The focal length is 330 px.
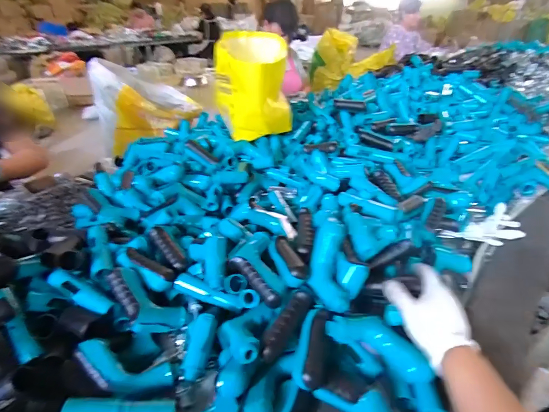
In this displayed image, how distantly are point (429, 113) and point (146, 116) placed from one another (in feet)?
4.183

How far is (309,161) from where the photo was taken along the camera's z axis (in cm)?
89.2

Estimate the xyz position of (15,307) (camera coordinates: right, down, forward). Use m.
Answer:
(-0.376, 0.149, 0.512)

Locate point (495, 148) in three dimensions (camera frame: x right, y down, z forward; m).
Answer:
(0.678, -0.175, 0.964)

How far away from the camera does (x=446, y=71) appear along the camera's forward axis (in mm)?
1547

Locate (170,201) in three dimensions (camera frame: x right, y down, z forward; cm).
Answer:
(-23.5, -1.0, 76.8)

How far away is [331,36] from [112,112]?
5.795 feet

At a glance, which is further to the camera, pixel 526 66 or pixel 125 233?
pixel 526 66

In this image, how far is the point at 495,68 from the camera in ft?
6.539

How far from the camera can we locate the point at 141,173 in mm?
993

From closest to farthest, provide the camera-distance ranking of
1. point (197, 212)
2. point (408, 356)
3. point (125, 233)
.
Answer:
point (408, 356), point (125, 233), point (197, 212)

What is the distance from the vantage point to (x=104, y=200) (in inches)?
29.17

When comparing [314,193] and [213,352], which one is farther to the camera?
[314,193]

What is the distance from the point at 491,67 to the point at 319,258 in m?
2.226

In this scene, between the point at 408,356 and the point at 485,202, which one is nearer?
the point at 408,356

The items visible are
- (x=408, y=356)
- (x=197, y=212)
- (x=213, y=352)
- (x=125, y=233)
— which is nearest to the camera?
(x=408, y=356)

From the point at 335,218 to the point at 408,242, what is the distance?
13.7 centimetres

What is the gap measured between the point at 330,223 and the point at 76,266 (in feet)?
1.388

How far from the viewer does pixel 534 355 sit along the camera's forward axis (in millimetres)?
518

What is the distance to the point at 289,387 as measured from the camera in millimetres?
439

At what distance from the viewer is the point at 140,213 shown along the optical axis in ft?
2.419

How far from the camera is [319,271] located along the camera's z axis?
0.505 meters

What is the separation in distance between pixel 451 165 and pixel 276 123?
21.89 inches
